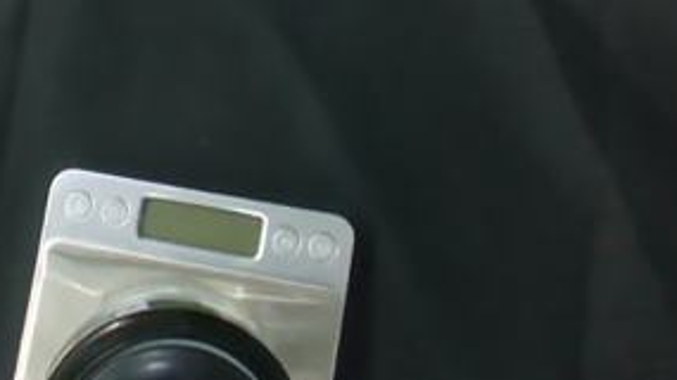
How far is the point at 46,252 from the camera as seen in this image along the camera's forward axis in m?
0.353

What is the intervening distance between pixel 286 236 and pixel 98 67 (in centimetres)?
8.8

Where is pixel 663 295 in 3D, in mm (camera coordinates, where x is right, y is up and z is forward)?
(111, -36, 398)

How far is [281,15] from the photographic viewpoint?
37.9 cm

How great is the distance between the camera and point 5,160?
1.189ft

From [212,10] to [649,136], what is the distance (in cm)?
16.0

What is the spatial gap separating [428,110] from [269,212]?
0.224ft

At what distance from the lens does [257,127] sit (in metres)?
0.376

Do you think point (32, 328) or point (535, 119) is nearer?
point (32, 328)

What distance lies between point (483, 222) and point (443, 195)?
0.054 feet

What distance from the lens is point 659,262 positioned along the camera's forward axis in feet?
1.304

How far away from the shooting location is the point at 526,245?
15.36 inches

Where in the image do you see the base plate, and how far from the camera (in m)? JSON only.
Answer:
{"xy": [203, 252], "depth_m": 0.362}

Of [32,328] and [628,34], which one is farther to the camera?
[628,34]

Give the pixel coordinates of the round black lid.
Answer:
[165,371]

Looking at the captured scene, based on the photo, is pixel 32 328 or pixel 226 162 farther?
pixel 226 162

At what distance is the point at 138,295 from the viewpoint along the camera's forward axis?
35.8cm

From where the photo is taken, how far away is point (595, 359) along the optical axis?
394 millimetres

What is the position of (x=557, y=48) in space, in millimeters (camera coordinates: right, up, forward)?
(77, 50, 393)
